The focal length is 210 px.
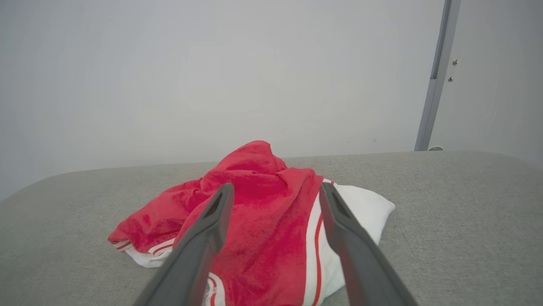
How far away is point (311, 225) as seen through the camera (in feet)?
0.672

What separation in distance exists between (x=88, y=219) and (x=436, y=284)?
443mm

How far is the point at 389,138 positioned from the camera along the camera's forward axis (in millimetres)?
523

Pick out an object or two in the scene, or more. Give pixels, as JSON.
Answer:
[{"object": "garment", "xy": [255, 169]}]

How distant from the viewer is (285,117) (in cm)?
52.7

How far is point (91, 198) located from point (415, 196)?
0.523 meters

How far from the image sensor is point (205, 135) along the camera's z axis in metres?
0.572

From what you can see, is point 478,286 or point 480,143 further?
point 480,143

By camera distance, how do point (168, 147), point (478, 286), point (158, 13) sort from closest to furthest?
point (478, 286) < point (158, 13) < point (168, 147)

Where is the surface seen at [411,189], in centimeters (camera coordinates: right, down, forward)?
(18.6, 4.9, 27.2)

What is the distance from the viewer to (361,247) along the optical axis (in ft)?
0.227

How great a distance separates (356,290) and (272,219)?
121mm

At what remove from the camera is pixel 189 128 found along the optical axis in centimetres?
56.7

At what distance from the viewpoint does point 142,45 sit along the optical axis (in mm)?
481

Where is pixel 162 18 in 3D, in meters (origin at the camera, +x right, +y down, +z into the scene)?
(-0.234, -0.293, 0.451)

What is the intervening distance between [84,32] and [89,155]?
0.363m

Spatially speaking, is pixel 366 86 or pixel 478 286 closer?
pixel 478 286

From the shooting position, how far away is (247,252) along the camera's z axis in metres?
0.170
